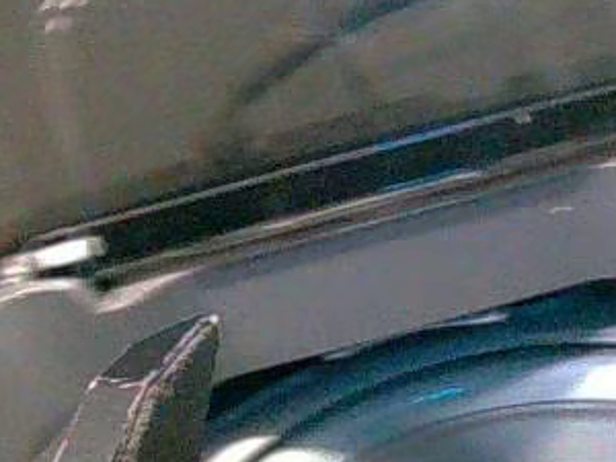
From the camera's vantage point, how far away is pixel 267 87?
427 mm

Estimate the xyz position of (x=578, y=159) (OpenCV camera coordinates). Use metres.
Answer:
(0.139, -0.037, 0.422)

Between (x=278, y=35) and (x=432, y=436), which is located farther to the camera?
(x=432, y=436)

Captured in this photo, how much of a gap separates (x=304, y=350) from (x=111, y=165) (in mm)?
139

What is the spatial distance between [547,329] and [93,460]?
1.424ft

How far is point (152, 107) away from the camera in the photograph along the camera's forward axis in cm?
42.6

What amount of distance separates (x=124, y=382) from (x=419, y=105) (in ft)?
1.193

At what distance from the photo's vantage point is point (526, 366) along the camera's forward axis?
489 millimetres

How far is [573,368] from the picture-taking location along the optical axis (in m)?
0.484

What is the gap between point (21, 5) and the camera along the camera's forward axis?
1.327ft

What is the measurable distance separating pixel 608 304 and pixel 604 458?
0.105 m

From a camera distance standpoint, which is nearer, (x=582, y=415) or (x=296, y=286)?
(x=296, y=286)

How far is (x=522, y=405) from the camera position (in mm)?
497

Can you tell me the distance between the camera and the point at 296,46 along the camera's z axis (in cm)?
42.1

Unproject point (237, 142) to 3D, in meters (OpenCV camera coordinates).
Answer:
(-0.036, -0.046, 0.436)

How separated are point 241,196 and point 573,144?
174 mm

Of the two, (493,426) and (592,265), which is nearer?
(592,265)

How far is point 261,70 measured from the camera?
42.4cm

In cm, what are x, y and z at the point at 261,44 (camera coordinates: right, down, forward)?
(-2.2, -9.3, 42.0)

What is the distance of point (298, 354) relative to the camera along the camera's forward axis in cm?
44.8

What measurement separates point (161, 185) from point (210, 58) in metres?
0.071
